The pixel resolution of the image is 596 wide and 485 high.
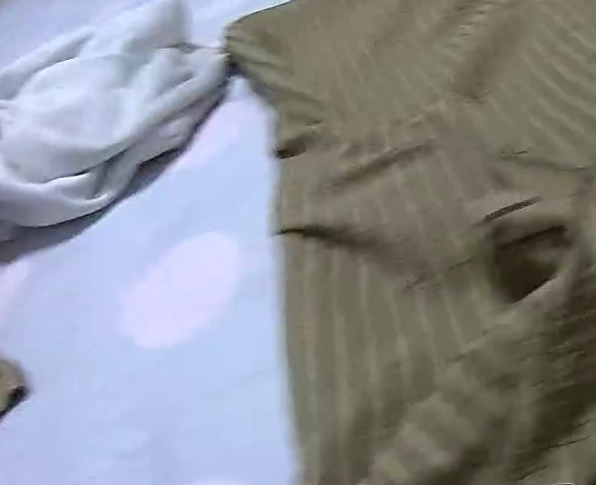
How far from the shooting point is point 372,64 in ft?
1.342

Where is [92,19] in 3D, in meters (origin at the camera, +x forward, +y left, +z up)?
(0.887, 0.296, 0.313)

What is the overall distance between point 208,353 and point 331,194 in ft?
0.301

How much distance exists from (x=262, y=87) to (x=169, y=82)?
75 mm

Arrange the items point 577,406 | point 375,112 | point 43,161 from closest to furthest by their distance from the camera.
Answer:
point 577,406
point 375,112
point 43,161

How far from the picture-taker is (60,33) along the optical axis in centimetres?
92.3

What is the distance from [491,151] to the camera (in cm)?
31.5

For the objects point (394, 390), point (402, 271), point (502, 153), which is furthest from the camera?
point (502, 153)

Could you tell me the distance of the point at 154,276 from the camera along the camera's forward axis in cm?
36.4

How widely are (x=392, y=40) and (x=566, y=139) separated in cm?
16.7

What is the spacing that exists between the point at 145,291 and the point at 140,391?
0.067m

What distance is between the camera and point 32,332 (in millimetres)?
376

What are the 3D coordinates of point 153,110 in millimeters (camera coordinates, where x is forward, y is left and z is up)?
(441, 98, 88)

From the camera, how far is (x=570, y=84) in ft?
1.084

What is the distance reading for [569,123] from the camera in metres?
0.305

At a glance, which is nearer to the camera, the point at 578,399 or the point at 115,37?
the point at 578,399

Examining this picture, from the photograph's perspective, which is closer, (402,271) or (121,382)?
(402,271)

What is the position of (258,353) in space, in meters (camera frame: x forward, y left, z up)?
(0.293, 0.018, -0.048)

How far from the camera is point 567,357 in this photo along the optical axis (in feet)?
0.602

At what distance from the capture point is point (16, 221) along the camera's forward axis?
0.439 metres

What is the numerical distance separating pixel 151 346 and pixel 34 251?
0.168 m

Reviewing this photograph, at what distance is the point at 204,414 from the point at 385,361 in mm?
86

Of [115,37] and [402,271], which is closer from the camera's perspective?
[402,271]
